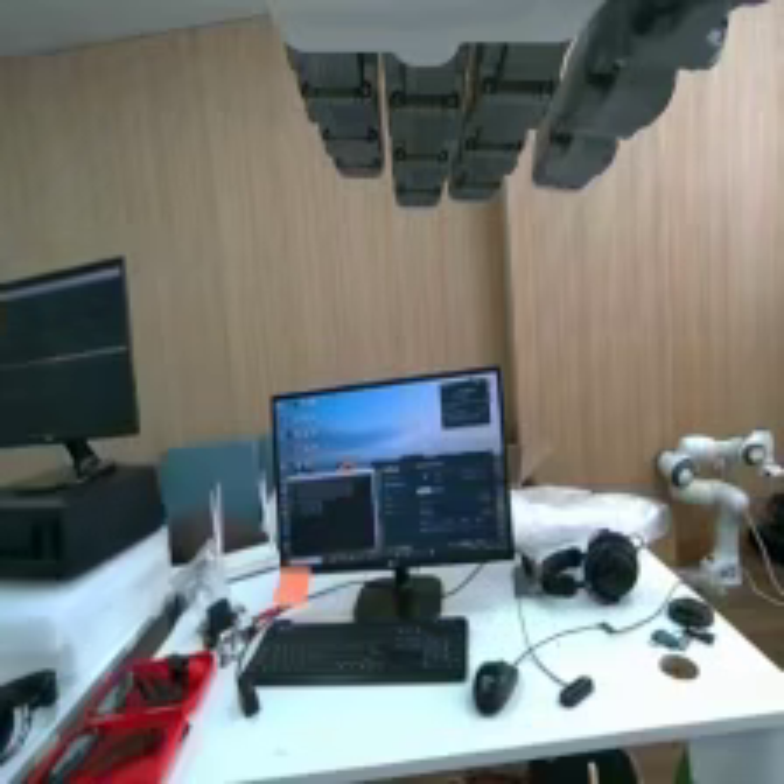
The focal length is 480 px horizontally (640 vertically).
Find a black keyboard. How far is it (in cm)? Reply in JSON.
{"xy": [397, 652], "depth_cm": 93.1}
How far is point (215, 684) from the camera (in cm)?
94.0
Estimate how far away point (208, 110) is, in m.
2.543
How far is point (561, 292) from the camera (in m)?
2.455
